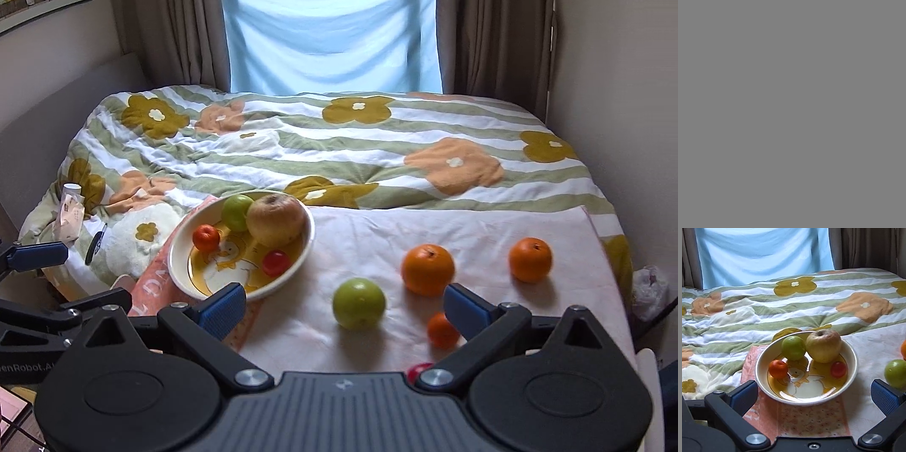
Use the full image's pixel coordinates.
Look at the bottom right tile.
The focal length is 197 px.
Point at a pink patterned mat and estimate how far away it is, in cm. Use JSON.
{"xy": [808, 418], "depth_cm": 30.9}
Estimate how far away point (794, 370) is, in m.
0.393
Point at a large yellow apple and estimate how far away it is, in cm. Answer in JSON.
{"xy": [823, 345], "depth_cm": 36.7}
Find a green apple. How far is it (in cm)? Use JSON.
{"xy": [793, 347], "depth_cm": 39.2}
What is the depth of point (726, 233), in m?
1.294
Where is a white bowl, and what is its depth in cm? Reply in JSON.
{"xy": [851, 355], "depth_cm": 38.3}
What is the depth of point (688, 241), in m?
1.142
